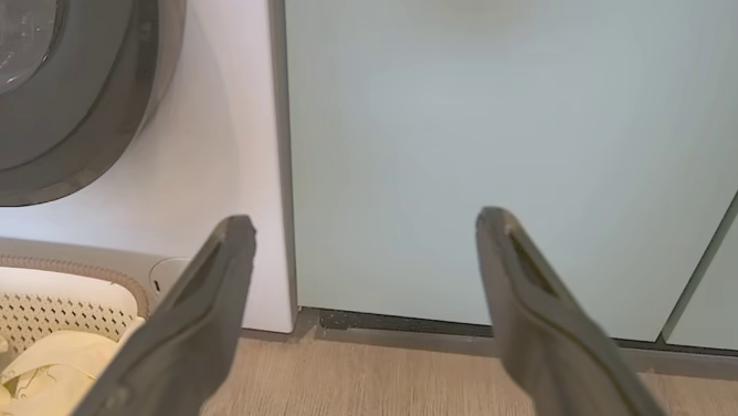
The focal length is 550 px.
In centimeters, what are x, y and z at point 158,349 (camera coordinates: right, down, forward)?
(-3.2, 2.1, 8.5)

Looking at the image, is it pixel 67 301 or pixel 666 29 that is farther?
pixel 67 301

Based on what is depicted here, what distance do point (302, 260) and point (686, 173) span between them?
38.2cm

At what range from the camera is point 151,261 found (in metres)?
0.62

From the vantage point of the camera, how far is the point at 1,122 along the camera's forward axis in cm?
48.0

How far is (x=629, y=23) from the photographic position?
1.318ft

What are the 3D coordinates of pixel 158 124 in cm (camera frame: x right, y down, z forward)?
(-19.4, -7.7, 50.2)

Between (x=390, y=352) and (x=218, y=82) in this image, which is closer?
(x=218, y=82)

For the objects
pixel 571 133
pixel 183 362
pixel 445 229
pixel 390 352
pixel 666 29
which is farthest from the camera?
pixel 390 352

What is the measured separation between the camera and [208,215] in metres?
0.57

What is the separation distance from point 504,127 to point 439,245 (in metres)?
0.15

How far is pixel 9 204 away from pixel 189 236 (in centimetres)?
17.2

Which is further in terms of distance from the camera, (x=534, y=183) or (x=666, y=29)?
(x=534, y=183)

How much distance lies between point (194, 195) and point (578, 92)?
1.224 feet

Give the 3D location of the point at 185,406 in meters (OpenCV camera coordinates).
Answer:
(-0.028, 0.030, 0.087)

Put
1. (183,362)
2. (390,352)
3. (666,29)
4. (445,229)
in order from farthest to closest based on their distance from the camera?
(390,352) → (445,229) → (666,29) → (183,362)

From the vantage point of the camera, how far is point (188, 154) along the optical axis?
521mm

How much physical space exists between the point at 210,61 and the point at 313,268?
25.2 cm

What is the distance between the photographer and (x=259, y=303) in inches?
25.92

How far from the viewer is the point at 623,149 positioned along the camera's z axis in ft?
1.55

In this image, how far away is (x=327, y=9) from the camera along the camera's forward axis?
0.42 metres

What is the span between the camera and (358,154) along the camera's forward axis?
1.649ft

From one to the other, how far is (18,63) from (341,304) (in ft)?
1.32
